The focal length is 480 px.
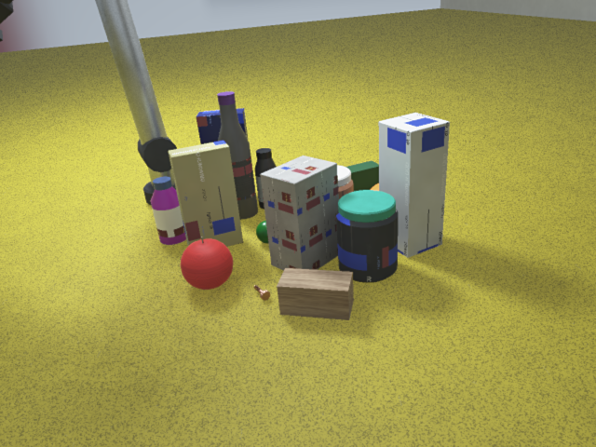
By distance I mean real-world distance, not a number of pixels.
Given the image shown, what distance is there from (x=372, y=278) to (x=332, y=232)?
0.329ft

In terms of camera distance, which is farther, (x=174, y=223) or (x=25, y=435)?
(x=174, y=223)

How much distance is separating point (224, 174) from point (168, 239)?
0.558ft

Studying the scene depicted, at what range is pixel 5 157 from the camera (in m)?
1.420

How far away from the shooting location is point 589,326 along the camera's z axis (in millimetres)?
582

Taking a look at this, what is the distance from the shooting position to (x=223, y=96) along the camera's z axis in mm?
833

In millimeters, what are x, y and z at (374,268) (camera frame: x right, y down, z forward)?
(108, 64, 683)

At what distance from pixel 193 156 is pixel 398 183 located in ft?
1.031

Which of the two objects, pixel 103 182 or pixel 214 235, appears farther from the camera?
pixel 103 182

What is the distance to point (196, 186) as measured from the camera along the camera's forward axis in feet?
2.517

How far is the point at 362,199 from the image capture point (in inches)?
27.07

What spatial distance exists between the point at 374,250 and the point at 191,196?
0.305 meters

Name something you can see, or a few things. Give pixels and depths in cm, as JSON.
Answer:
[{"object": "jar", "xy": [367, 235], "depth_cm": 65.9}, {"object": "bottle", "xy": [167, 212], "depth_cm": 82.6}, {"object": "box", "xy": [415, 178], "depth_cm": 69.7}]

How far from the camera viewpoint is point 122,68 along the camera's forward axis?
2.928 ft

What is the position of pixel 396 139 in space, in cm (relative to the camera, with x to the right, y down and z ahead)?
(14.1, -12.1, 69.4)

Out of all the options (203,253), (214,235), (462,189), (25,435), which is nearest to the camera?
(25,435)

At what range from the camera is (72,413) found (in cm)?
52.5

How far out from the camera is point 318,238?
28.51 inches
